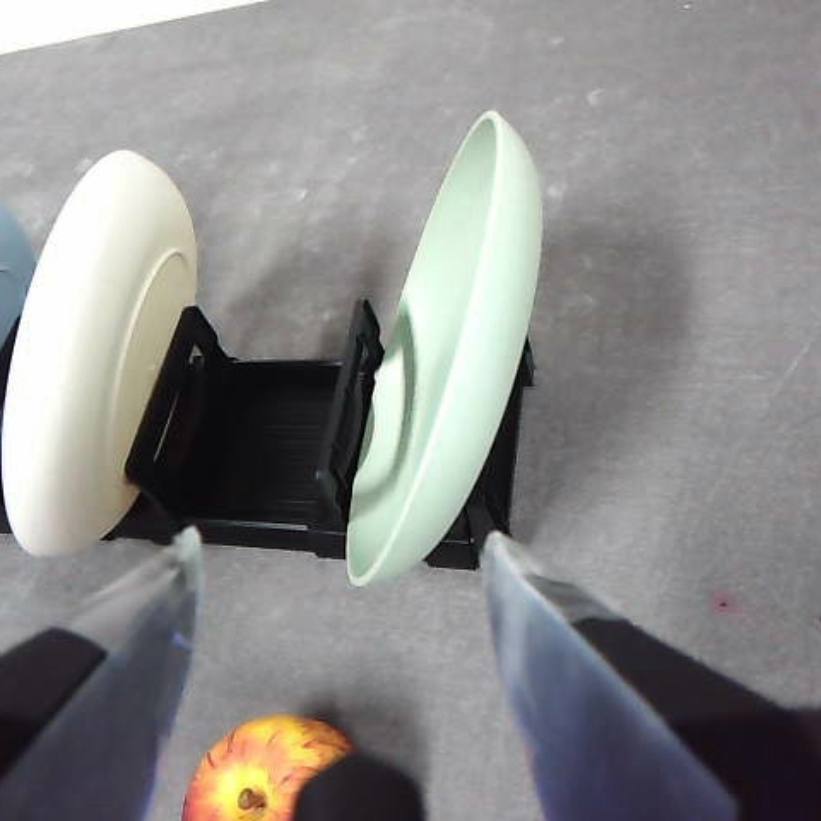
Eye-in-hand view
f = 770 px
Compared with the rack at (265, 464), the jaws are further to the right in the image.
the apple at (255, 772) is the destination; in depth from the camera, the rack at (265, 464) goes closer
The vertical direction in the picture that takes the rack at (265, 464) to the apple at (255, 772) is down.
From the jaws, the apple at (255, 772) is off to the left as seen in the photo.
